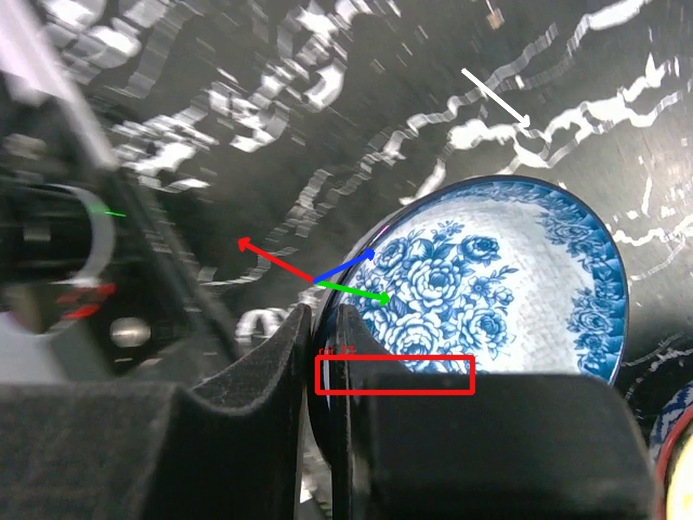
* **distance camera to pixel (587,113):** 22.5 cm
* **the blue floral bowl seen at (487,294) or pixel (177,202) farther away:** Pixel (177,202)
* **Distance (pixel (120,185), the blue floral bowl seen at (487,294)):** 24.7 cm
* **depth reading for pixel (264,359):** 9.2 cm
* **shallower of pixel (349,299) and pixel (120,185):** Pixel (349,299)
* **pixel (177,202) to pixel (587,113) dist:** 25.0 cm
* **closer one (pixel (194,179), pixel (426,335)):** Pixel (426,335)
